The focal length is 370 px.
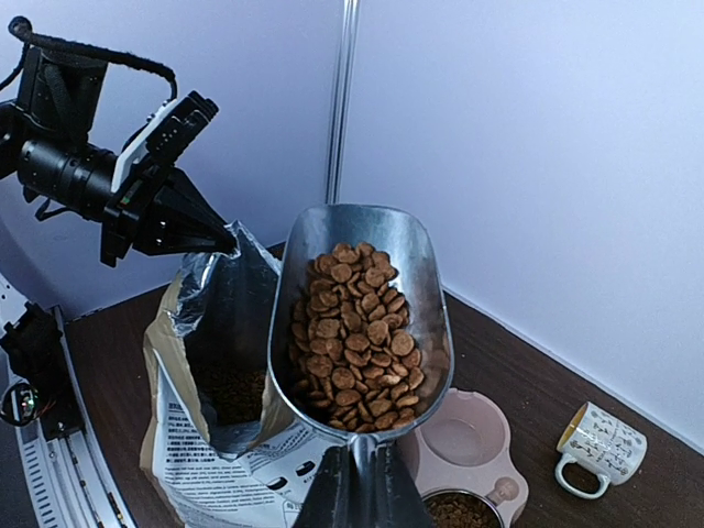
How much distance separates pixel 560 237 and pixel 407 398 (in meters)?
0.613

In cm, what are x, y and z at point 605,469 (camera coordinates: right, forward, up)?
(34.6, 38.5, -29.0)

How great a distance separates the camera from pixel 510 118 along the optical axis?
1.985 ft

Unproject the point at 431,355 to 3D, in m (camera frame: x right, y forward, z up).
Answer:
(0.024, 0.117, -0.031)

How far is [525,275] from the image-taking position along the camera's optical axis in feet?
2.219

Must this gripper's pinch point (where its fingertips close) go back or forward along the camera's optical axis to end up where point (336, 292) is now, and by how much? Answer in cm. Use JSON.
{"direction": "forward", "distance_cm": 4.8}

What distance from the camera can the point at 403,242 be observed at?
16.0cm

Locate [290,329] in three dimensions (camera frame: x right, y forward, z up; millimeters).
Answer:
(-23, 125, -23)

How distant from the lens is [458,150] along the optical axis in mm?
707

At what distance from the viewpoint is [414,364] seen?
11.9cm

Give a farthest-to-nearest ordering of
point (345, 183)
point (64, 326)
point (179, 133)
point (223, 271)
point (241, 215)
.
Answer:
point (345, 183) > point (241, 215) > point (64, 326) > point (223, 271) > point (179, 133)

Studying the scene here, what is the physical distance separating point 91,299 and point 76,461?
1.213 feet

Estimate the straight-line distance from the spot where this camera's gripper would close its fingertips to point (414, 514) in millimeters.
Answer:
34

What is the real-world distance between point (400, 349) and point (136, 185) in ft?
0.753

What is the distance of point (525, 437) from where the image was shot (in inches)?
19.29

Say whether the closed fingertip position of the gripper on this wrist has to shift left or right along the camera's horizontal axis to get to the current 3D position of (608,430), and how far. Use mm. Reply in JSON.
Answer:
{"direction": "right", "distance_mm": 348}

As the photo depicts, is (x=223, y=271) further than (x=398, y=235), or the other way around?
(x=223, y=271)

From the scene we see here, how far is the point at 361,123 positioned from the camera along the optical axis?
86.4 centimetres

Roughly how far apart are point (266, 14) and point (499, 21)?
455mm

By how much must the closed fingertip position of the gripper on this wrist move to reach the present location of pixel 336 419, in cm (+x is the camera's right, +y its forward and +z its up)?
(-0.8, 1.2, 0.8)

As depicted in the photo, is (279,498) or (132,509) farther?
(132,509)

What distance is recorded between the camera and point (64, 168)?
0.723ft

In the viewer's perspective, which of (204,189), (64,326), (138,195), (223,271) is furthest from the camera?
(204,189)

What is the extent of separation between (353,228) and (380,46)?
0.754 metres

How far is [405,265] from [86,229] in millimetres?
668

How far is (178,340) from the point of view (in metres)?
0.237

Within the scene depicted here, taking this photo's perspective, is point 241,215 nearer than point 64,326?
No
